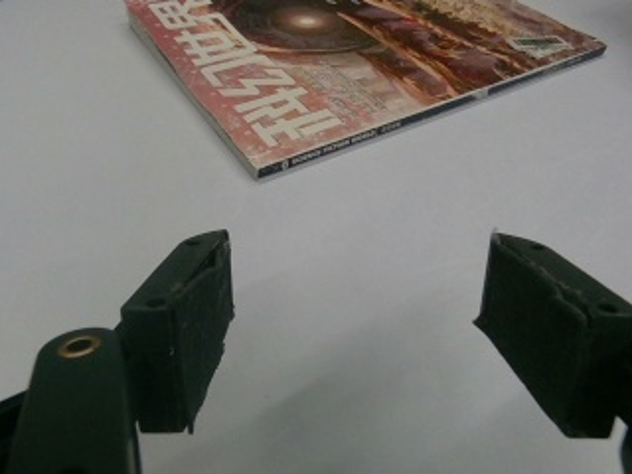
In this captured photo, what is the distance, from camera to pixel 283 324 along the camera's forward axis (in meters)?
0.141

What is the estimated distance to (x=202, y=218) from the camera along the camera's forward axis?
171 millimetres

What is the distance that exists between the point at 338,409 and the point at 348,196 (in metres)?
0.090

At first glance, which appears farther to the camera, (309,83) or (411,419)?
(309,83)

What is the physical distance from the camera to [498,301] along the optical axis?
0.093m

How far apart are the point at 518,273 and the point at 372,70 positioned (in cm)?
18.9

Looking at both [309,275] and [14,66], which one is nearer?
[309,275]

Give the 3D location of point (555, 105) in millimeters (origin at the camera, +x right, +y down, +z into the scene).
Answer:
(135, -74, 240)

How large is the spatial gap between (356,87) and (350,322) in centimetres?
14.0

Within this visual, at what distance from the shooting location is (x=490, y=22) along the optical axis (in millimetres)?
298

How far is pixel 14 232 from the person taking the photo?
0.534 feet

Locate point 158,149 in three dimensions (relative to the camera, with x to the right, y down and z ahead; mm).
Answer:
(-74, -41, 201)

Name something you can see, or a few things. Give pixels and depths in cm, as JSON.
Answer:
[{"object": "magazine", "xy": [342, 68], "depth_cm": 24.5}]

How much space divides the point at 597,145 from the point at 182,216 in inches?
8.05

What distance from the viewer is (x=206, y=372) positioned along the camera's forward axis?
8.2 cm

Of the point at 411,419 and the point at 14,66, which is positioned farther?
the point at 14,66

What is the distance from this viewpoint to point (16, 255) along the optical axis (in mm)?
155

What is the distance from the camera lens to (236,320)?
0.141m
